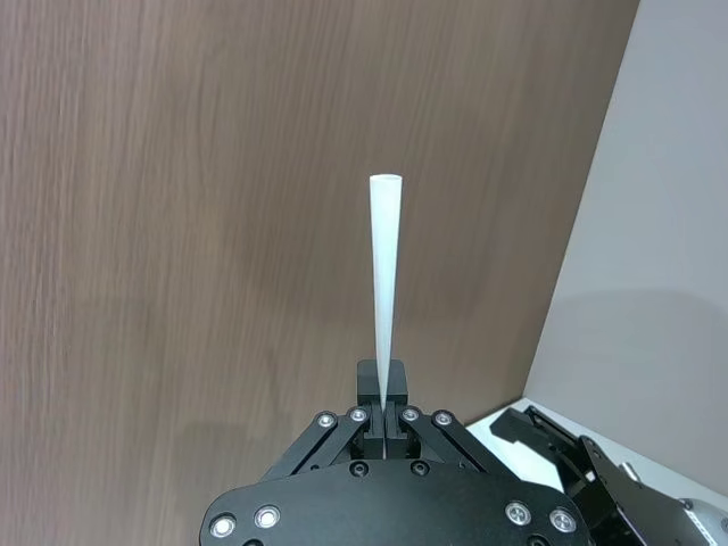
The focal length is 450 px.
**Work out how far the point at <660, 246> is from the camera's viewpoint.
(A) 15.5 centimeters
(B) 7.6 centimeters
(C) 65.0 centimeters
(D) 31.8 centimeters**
(C) 65.0 centimeters

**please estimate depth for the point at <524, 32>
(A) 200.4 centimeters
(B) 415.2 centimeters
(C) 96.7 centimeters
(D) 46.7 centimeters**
(D) 46.7 centimeters

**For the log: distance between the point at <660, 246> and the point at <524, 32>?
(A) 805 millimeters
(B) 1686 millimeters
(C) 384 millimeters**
(C) 384 millimeters

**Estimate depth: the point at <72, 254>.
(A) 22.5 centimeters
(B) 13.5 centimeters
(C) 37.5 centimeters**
(A) 22.5 centimeters

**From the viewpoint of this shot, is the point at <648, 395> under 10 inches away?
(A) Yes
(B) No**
(B) No

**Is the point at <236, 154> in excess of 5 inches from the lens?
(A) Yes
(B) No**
(A) Yes

